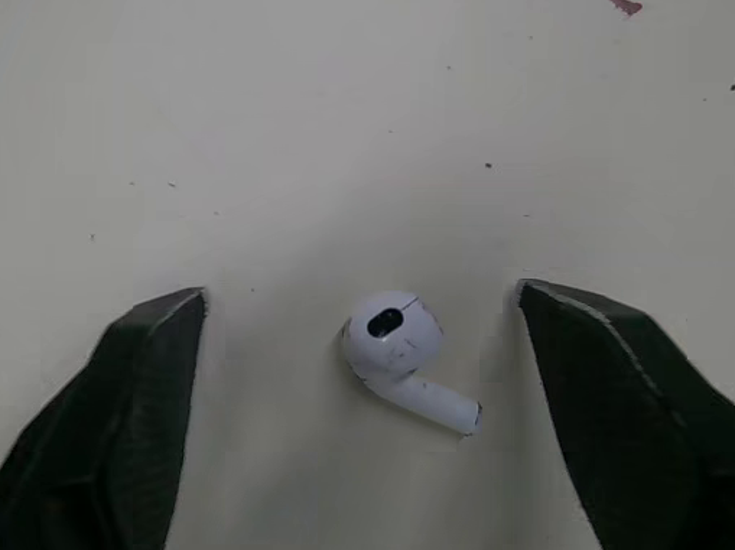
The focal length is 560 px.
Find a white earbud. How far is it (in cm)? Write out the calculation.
Location: (390, 337)
Edges: (370, 298), (432, 420)
Apparent size = sqrt((432 - 370)**2 + (420 - 298)**2) = 137 px
Real size ~ 2.4 cm
Depth = focal length * real size / apparent size = 560 * 2.4 / 137 = 9.8 cm
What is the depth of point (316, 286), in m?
0.104
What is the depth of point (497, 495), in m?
0.098
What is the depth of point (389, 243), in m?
0.105
